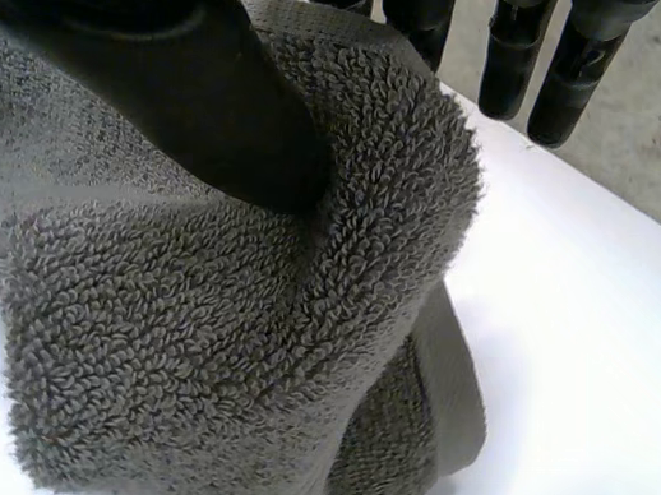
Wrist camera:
Distance of point x=527, y=438 from the lens?
Answer:
11.1 inches.
What's the range from the camera to point x=574, y=197?
Answer:
22.2 inches.
Point x=548, y=438 from point x=562, y=465, distance?
Answer:
0.6 inches.
what is distance between point x=647, y=253 and point x=639, y=124
Answer:
6.9 inches.
How far does the camera sit from point x=562, y=465?
Answer:
10.9 inches.
How far does the camera sit from point x=548, y=438?
Answer:
11.3 inches.
Guess how far point x=647, y=253 is from the lens.
Answer:
20.1 inches.
